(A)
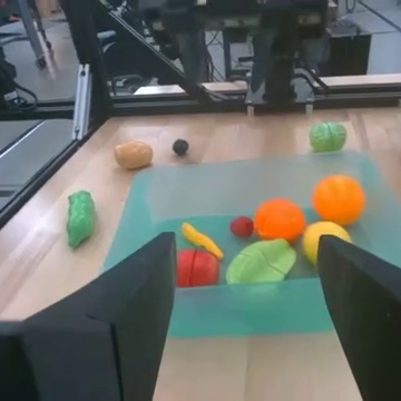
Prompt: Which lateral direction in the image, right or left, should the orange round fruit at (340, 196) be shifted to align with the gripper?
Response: Left

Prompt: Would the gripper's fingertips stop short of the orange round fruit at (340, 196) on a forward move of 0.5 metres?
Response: No

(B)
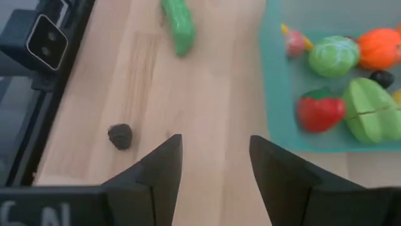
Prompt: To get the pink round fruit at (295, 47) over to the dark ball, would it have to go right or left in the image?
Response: Right

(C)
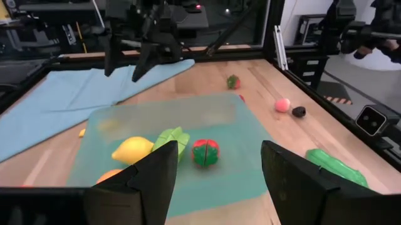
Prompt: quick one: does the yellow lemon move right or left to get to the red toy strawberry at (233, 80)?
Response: Right

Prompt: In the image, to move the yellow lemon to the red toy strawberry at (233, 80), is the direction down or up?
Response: Up

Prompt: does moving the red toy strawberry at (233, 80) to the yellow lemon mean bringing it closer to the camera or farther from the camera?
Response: Closer

